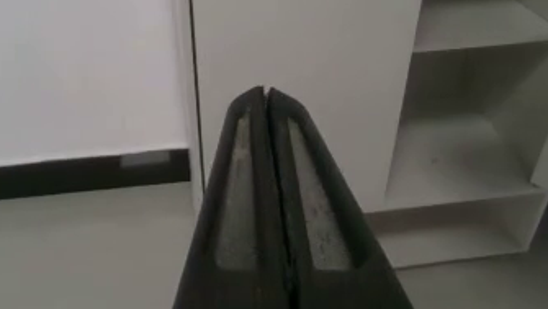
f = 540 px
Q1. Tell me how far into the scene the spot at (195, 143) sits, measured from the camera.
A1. Approximately 56.5 cm.

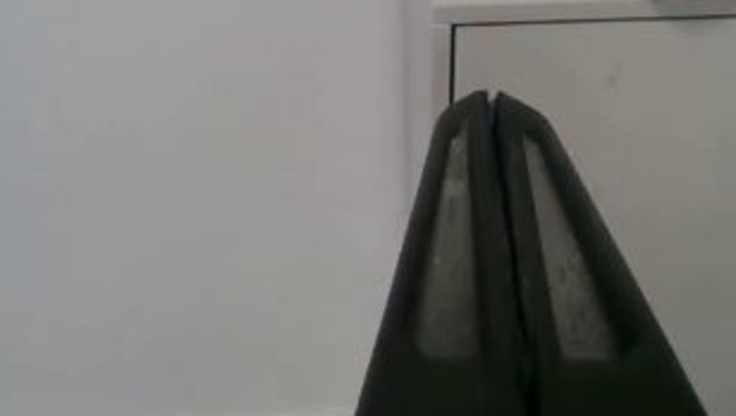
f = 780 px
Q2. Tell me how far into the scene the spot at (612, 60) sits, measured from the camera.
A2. Approximately 35.7 cm.

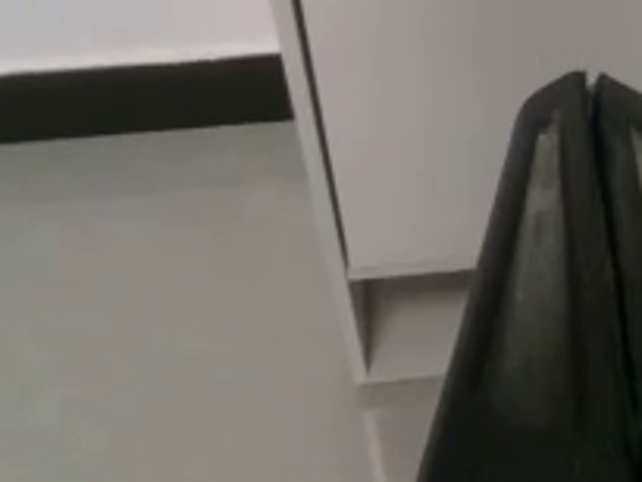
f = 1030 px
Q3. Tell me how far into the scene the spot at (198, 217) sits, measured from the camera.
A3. Approximately 74.0 cm.

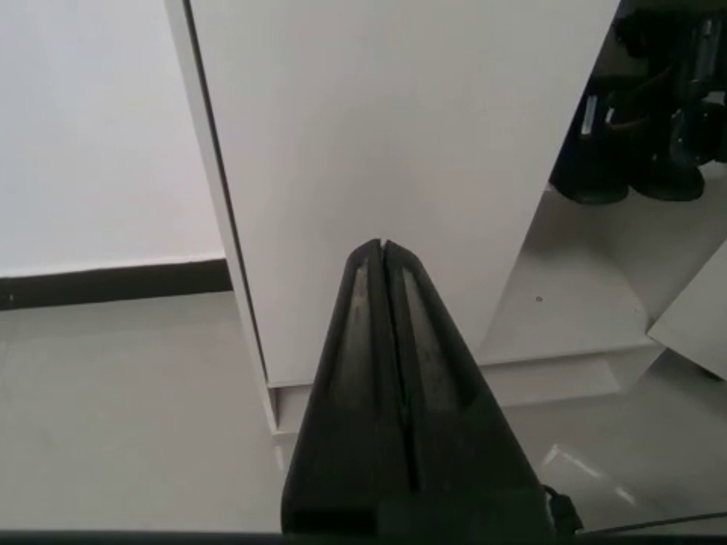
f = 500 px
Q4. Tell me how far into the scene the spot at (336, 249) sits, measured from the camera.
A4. Approximately 35.9 cm.

